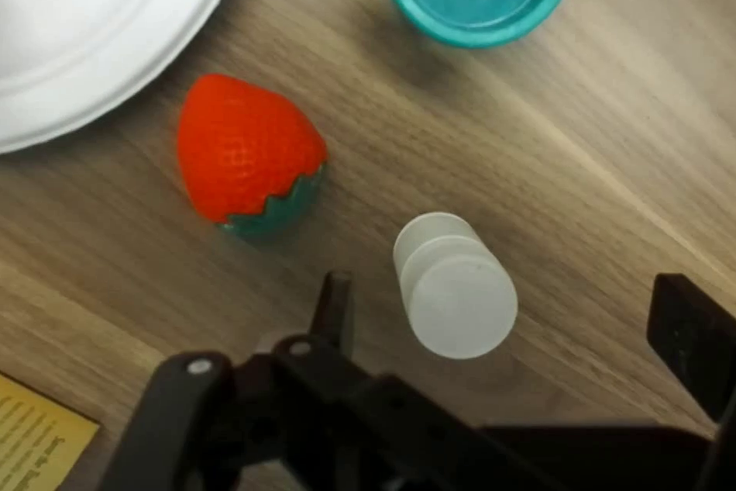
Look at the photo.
Query: To grasp the toy, what opening width is needed, in centimetres? Answer in JSON.
Result: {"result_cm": 4.5}
Query: Please report the distance between the lens and the plate. In centimetres, please. Answer in JSON.
Result: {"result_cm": 18.5}
Query: Estimate the real-world distance between the plate at x=70, y=24 and the toy at x=246, y=149. In centimetres, please. Answer in JSON.
Result: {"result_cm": 8.0}
